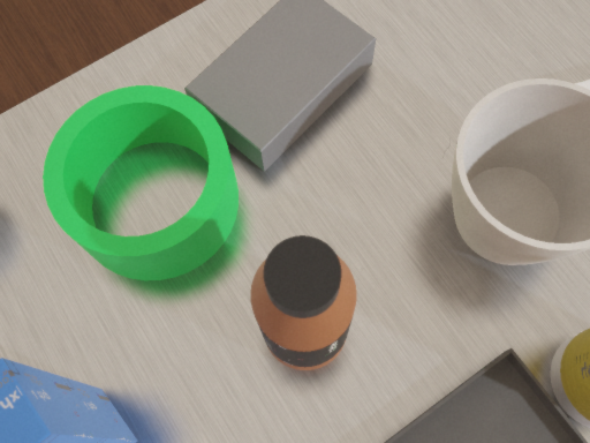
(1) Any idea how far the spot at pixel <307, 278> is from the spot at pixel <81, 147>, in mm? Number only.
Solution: 173
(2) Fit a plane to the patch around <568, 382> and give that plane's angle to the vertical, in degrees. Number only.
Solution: 0
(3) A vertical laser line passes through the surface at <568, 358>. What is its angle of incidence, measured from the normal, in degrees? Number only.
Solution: 90
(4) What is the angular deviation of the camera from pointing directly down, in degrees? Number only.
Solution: 20
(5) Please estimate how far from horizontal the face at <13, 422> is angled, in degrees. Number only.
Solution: 0
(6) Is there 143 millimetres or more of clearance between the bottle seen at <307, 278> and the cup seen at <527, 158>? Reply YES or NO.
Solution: NO
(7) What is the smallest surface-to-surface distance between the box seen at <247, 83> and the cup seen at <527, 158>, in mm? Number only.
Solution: 84
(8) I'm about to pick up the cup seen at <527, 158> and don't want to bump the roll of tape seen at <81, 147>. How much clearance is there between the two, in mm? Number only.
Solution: 113
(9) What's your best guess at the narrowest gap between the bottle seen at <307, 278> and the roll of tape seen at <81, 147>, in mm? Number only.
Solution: 44
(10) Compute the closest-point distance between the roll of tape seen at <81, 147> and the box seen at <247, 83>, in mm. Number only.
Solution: 7
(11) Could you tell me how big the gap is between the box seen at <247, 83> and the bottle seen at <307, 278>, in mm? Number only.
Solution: 73
